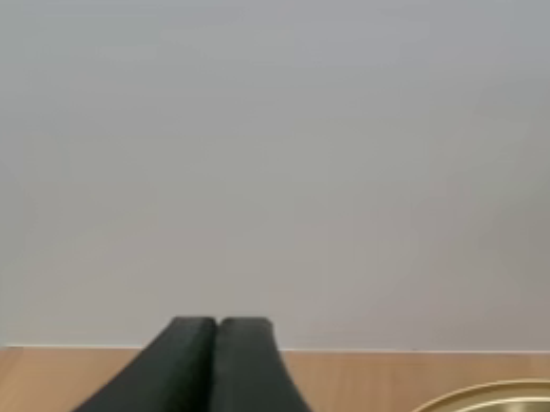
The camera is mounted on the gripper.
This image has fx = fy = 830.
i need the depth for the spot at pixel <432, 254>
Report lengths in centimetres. About 53.6 centimetres
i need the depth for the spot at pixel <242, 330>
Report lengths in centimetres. About 12.5 centimetres
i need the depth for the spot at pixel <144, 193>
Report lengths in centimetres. About 55.1 centimetres
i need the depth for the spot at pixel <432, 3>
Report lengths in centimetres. About 46.8 centimetres
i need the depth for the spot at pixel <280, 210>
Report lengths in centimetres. About 54.0 centimetres
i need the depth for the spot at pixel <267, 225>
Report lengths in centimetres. About 54.7 centimetres
